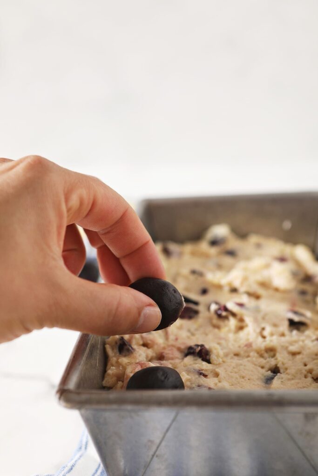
What's the z-distance of the dark cherry seen at (x=155, y=379) from the camera?
Options: 136 mm | 278 mm
278 mm

I need the length of the dark cherry seen at (x=155, y=379).
23 mm.

